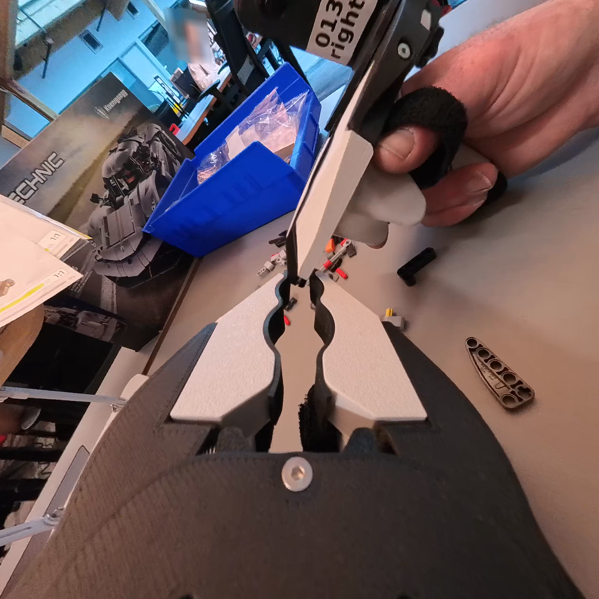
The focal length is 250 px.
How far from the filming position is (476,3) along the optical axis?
1.080 ft

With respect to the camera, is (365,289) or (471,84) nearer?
(471,84)

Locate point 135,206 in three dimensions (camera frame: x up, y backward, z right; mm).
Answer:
(159, -431, -281)

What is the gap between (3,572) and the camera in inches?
14.33

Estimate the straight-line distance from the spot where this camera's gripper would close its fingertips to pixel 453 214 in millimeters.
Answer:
109

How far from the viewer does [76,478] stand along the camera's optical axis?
14.39 inches

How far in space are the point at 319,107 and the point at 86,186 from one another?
37.6 cm

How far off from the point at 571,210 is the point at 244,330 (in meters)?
0.209

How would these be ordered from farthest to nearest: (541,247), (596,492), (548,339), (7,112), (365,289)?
(7,112)
(365,289)
(541,247)
(548,339)
(596,492)

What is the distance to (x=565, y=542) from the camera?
10.1 centimetres

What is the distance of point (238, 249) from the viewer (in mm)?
410

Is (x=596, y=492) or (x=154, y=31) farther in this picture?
(x=154, y=31)

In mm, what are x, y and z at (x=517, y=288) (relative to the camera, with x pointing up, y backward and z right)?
(7, -152, 132)

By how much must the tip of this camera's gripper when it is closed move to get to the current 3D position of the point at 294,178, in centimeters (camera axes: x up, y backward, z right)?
(13.3, -15.8, -0.7)

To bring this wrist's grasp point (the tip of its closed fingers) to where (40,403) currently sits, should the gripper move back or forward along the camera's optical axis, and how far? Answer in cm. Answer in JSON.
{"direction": "forward", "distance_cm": 70.8}

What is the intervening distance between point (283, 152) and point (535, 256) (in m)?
0.365

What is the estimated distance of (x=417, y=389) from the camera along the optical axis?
0.070 meters

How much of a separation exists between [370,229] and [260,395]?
0.411ft

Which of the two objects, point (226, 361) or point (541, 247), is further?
point (541, 247)

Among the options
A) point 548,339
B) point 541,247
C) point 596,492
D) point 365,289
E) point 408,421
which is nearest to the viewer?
point 408,421

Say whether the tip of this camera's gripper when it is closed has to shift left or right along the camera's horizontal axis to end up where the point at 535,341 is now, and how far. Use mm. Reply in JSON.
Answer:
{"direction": "right", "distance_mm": 127}

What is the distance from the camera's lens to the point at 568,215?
154 millimetres

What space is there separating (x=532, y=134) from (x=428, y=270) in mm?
93

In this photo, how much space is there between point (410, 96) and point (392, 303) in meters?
0.130

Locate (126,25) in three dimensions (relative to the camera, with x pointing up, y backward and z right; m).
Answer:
(5.328, -4.886, -3.363)

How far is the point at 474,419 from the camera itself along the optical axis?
6.2cm

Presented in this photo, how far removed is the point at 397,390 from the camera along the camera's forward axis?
0.228 feet
